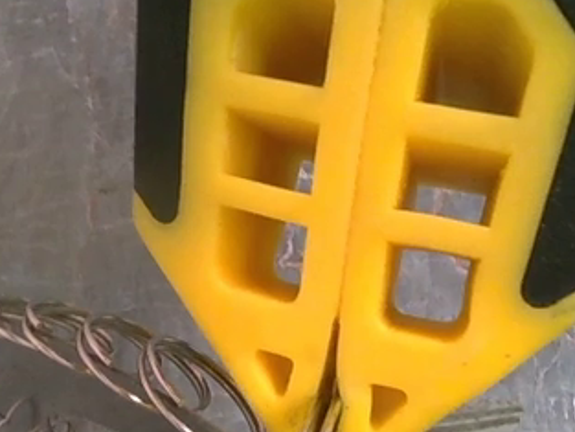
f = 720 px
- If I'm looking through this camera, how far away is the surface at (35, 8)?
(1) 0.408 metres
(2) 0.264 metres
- (1) 0.408 metres
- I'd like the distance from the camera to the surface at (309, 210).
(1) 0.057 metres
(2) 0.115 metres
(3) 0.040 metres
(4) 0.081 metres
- (4) 0.081 metres
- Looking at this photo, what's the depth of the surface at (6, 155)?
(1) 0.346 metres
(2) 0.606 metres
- (1) 0.346 metres
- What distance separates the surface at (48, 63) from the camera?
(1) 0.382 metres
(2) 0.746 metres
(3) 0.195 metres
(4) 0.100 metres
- (1) 0.382 metres
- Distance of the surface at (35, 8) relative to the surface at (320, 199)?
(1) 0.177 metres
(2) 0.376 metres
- (2) 0.376 metres
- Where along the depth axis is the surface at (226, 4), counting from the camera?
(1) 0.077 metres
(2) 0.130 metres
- (1) 0.077 metres
